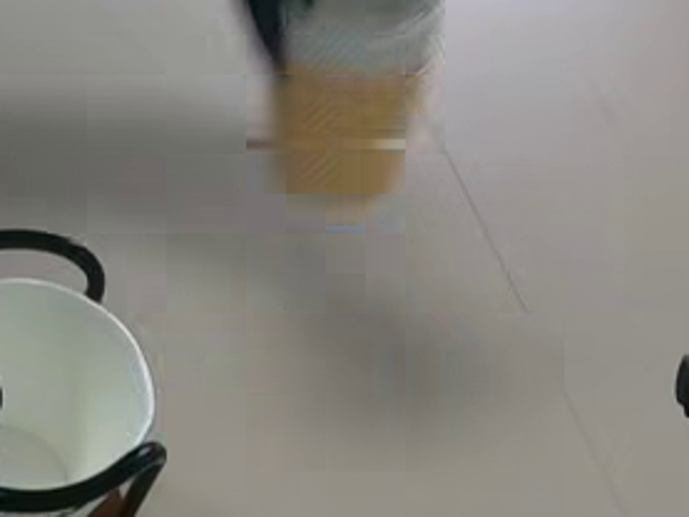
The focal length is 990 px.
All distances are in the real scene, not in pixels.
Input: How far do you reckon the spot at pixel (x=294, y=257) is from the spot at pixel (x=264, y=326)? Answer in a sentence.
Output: I get 4.8 cm.
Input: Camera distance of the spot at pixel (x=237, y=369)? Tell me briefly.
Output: 43.8 cm or so.
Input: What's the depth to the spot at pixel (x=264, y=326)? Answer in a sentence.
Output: I'd say 45.8 cm.
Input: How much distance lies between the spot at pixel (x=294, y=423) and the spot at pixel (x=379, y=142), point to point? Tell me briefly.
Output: Roughly 12.7 cm in a straight line.
